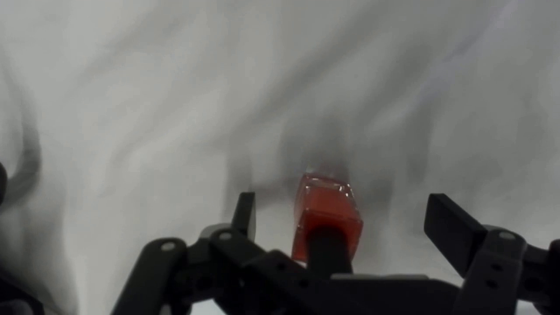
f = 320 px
distance from the black-capped red nail polish bottle near x=327, y=212 to pixel x=508, y=58?
a. 11.3 cm b. 17.3 cm
=> a
In this image, which is closer: the black-capped red nail polish bottle near x=327, y=212 or pixel x=361, y=277?
a. pixel x=361, y=277 b. the black-capped red nail polish bottle near x=327, y=212
=> a
How far is pixel x=54, y=291 from where the picture was taken?
a. 53.5 cm b. 33.6 cm c. 21.1 cm
=> c
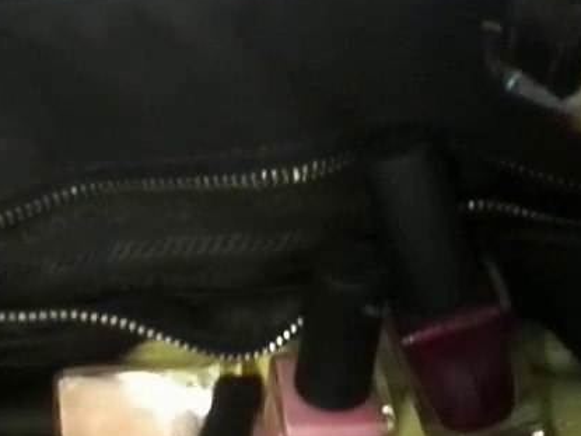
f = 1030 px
distance from the peach bottle near x=128, y=425 to pixel x=240, y=16?
a. 10.9 cm b. 6.0 cm
=> a
How far is the peach bottle near x=128, y=425 from where the picture was taken?
a. 40.9 cm b. 15.4 cm c. 66.7 cm d. 25.1 cm
=> d
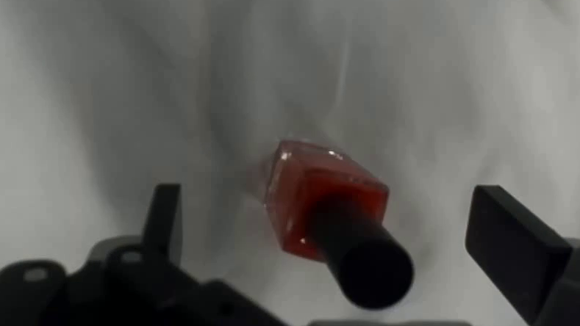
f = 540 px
distance from pixel x=144, y=194 to the upright red nail polish near x=301, y=206?
a. 13.9 cm b. 6.5 cm c. 63.0 cm d. 29.5 cm
=> b
How far is the upright red nail polish near x=301, y=206 from where the picture was taken?
a. 15.8 cm b. 29.4 cm
=> a
